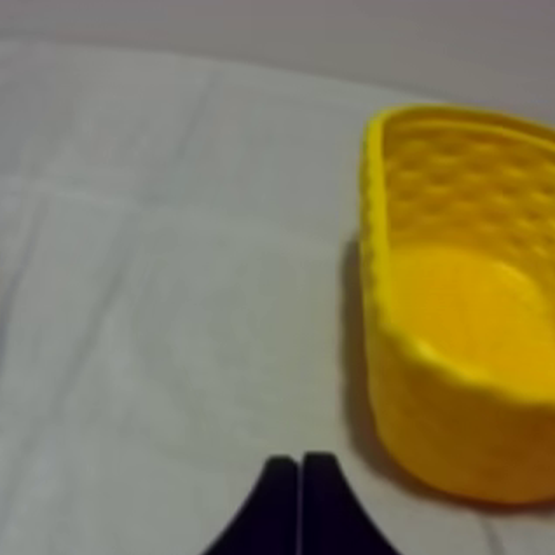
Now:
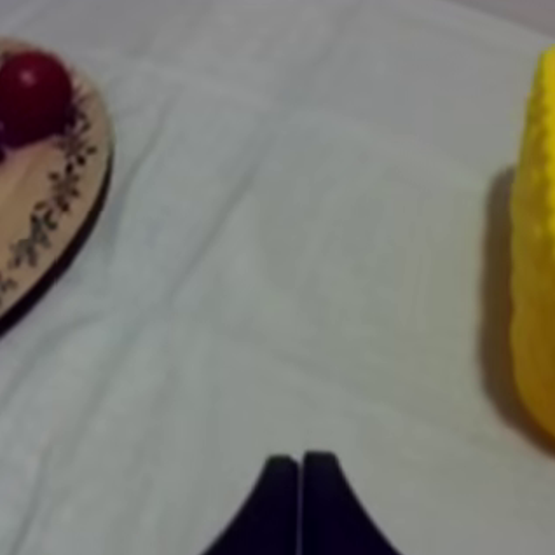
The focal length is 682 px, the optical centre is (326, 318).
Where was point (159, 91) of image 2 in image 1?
[30, 204]
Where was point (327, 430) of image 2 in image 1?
[212, 505]
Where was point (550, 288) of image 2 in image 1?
[385, 354]
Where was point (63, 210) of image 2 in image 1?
out of view
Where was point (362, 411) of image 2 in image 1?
[242, 483]
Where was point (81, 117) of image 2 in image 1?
out of view
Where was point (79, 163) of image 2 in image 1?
out of view
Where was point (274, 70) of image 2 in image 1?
[134, 168]
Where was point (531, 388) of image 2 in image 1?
[392, 441]
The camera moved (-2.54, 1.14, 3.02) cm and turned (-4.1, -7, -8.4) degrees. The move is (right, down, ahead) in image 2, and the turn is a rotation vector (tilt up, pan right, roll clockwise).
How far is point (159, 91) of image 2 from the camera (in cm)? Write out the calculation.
In image 1: (30, 204)
Lens distortion: too large to triangulate
Depth ~ 39.8 cm
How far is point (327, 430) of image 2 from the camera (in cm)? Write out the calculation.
In image 1: (212, 505)
Lens distortion: too large to triangulate
Depth ~ 27.9 cm
